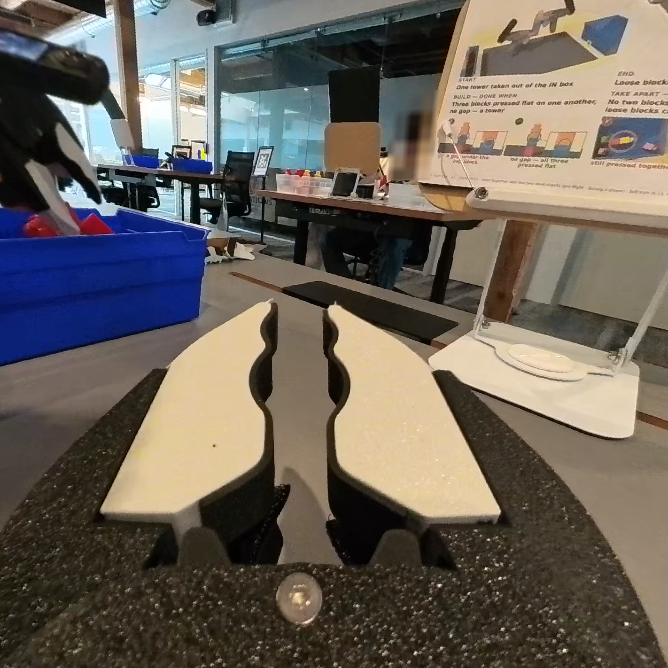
Operator: Any idea how far the spot at pixel [598, 291] is from the spot at pixel [290, 429]? I need it in millimetres. Return JSON.
Robot: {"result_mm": 3819}
Operator: the depth at the spot at pixel [329, 465]? I need it in millimetres. Return JSON.
Robot: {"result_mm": 71}
Operator: Which is the more distant of the spot at pixel [397, 324] and the spot at pixel [460, 220]? Return JSON.
Robot: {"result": "spot at pixel [460, 220]"}
Operator: Has the spot at pixel [485, 248] got more than 8800 mm of space between it and the camera? Return JSON.
Robot: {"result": false}
Operator: the camera and the spot at pixel [598, 291] less than 2000 mm apart? Return JSON.
Robot: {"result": false}
